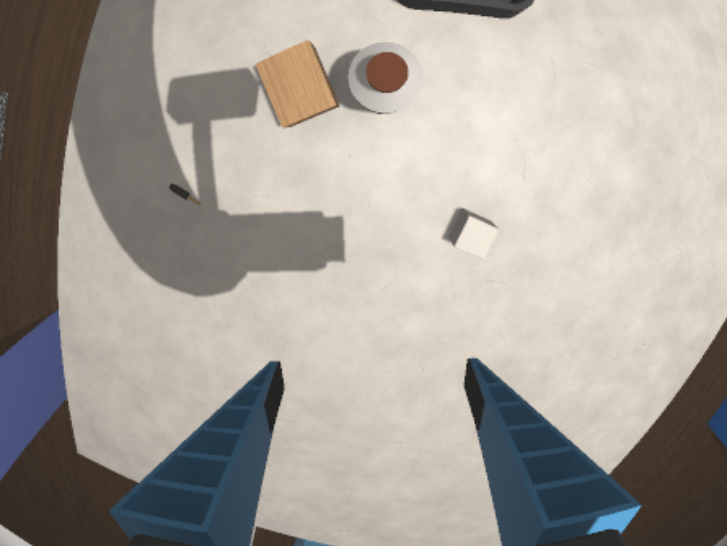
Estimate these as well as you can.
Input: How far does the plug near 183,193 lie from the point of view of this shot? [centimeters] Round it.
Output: 41 centimetres
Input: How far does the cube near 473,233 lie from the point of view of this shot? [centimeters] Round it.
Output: 39 centimetres
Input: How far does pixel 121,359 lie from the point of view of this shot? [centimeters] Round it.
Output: 51 centimetres
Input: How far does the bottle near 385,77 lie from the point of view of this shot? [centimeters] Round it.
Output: 26 centimetres
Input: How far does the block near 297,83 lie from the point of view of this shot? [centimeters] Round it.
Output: 33 centimetres
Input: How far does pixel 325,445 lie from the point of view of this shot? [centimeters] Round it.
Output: 56 centimetres
